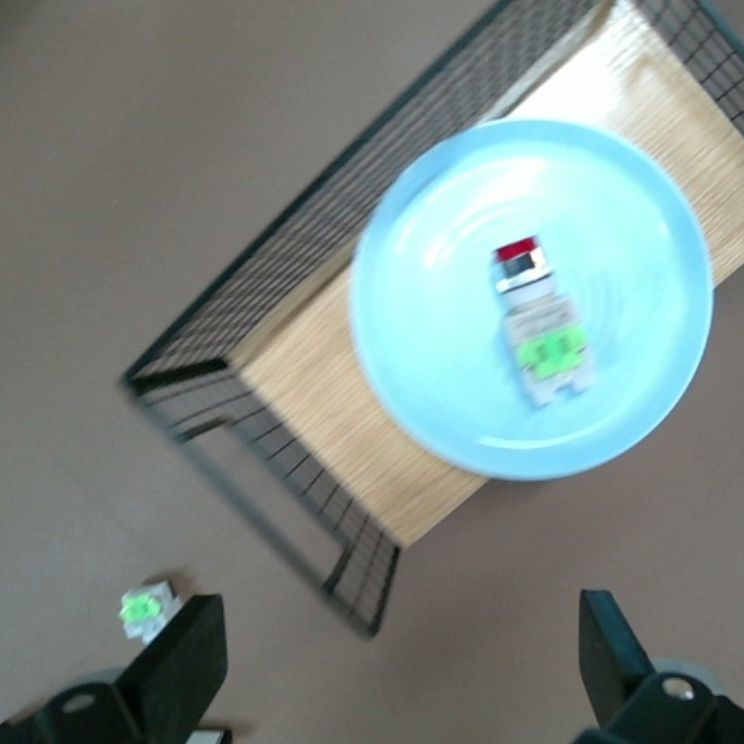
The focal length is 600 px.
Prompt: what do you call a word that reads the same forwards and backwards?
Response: it's called a palindrome.

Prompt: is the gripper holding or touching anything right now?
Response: it doesn't look like it's holding anything, the space between the fingers is empty.

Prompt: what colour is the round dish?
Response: light blue

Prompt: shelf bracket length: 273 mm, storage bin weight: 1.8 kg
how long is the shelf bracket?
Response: 273 mm

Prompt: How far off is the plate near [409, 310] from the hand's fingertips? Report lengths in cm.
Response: My estimate: 19.0 centimetres.

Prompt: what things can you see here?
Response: a plate, a wire basket with a wooden base, small toy-like block pieces, gripper fingers

